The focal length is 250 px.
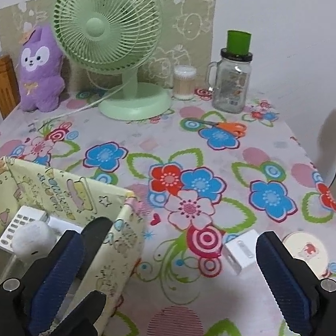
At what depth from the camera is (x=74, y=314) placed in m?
0.088

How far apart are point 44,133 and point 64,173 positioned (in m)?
0.290

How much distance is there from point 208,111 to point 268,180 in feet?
0.774

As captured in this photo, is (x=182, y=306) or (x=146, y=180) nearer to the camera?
(x=182, y=306)

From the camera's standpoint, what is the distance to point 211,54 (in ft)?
1.933

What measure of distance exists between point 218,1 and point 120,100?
351 millimetres

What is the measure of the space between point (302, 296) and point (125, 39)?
40.7cm

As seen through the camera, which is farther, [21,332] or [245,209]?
[245,209]

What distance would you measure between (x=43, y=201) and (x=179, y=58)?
491mm

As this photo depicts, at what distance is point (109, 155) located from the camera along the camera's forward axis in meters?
0.421

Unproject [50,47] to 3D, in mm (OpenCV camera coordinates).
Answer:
(-283, -288, 487)

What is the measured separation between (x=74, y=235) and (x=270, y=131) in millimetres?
479

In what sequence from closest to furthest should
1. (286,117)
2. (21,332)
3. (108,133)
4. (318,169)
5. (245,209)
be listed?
(21,332) < (245,209) < (108,133) < (286,117) < (318,169)

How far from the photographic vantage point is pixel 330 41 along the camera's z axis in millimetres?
537

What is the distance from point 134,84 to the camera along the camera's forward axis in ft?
1.726

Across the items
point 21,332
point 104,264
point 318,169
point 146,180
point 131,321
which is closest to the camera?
point 21,332

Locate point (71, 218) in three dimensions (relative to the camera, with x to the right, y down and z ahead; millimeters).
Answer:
(-118, 61, 282)

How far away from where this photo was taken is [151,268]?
270 millimetres

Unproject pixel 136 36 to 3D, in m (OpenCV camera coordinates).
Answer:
(-0.052, -0.215, 0.359)

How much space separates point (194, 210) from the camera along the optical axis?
33.6 cm

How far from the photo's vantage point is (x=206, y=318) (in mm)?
223

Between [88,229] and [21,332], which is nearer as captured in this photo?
[21,332]

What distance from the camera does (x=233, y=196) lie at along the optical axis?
35.5 centimetres
